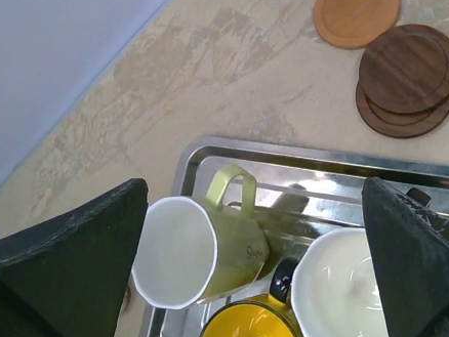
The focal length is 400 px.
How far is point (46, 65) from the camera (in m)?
0.51
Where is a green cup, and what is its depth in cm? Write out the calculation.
Position in the image: (199, 249)
Opposite edges: (176, 197), (226, 295)
Span in pixels = sqrt((226 - 176)**2 + (295 - 197)**2) = 110 px
Real span ~ 9.0 cm
Distance = focal length * real span / span in pixels = 400 * 9.0 / 110 = 32.7 cm
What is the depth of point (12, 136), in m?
0.55
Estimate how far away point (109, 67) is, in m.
0.54
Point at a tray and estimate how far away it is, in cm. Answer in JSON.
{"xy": [353, 167], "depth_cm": 37.8}
